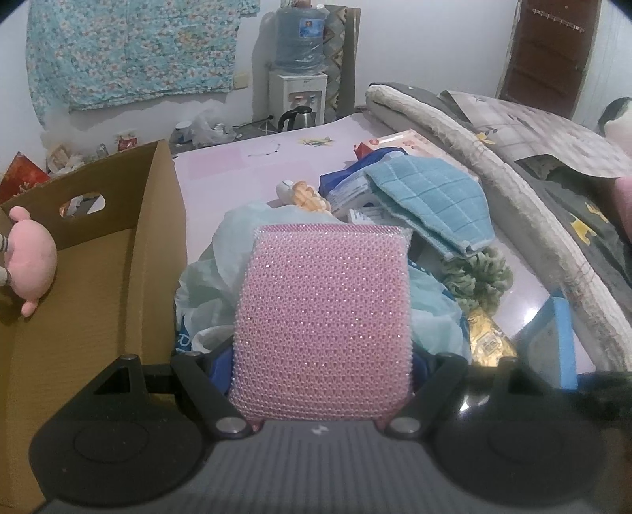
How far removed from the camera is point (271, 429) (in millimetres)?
60

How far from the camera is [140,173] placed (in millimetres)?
296

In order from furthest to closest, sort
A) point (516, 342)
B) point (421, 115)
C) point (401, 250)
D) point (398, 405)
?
point (421, 115)
point (516, 342)
point (401, 250)
point (398, 405)

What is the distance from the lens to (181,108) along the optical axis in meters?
1.384

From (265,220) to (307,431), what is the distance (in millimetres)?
174

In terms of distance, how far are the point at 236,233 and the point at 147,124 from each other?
1.696m

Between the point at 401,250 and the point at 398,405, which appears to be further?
the point at 401,250

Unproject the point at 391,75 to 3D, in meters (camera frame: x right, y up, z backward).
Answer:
(0.493, 1.346, -1.672)

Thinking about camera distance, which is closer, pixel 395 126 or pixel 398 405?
pixel 398 405

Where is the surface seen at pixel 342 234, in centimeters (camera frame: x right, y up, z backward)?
(0.9, 1.4, -11.7)

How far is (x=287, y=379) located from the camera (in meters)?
0.100

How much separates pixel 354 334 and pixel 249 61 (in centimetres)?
178.8

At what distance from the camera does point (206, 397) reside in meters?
0.070

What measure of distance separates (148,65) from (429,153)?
1.591 m

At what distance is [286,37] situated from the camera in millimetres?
1181

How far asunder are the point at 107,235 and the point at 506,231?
0.561 meters

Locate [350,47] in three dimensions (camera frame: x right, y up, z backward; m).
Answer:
(0.182, 1.297, -1.353)

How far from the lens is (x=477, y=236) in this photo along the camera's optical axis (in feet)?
0.868

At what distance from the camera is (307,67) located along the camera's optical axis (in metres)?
1.312

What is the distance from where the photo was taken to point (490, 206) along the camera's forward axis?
366 mm

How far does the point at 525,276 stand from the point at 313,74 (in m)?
1.520

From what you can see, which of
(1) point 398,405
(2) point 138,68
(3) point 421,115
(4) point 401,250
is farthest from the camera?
(2) point 138,68

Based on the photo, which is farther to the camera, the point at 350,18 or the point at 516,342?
the point at 350,18
